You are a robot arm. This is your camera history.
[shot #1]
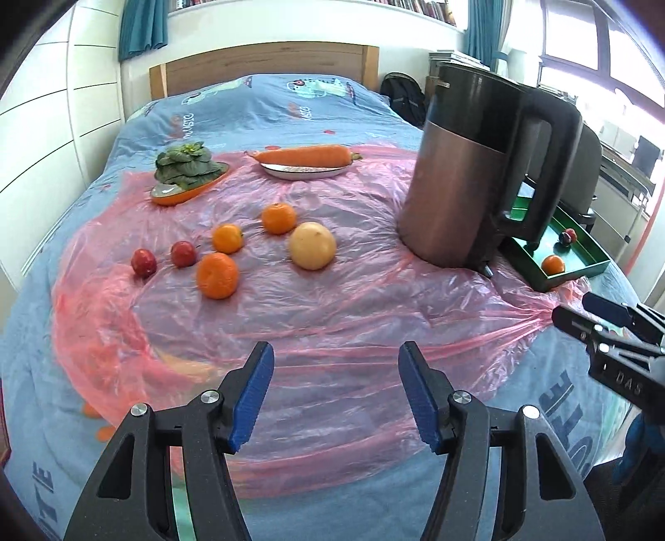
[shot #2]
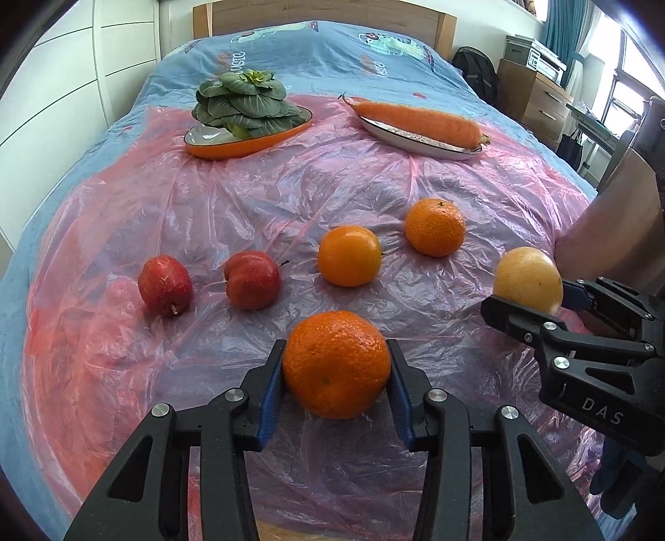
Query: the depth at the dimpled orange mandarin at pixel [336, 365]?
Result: about 89 mm
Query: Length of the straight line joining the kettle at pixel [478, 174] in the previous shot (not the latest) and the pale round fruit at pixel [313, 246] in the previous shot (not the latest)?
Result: about 187 mm
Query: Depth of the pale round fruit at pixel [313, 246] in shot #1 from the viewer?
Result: about 260 mm
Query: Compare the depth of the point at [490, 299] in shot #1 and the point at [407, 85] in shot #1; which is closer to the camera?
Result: the point at [490, 299] in shot #1
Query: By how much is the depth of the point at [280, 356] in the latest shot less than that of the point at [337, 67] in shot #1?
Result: 1173 mm
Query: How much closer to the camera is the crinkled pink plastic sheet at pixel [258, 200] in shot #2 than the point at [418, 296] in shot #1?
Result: 57 mm
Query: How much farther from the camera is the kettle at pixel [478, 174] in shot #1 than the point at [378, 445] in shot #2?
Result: 109 mm
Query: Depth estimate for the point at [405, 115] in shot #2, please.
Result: about 274 mm
